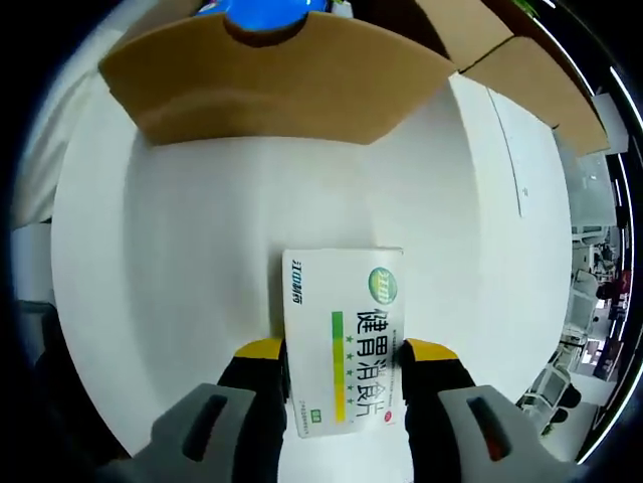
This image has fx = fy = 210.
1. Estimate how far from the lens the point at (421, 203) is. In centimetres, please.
15.1 centimetres
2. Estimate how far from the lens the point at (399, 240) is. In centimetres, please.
14.4 centimetres
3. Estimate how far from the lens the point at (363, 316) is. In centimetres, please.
9.7 centimetres
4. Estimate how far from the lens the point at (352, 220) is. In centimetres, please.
13.3 centimetres
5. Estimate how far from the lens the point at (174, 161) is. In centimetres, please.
9.7 centimetres
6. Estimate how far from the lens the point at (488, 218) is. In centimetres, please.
18.3 centimetres
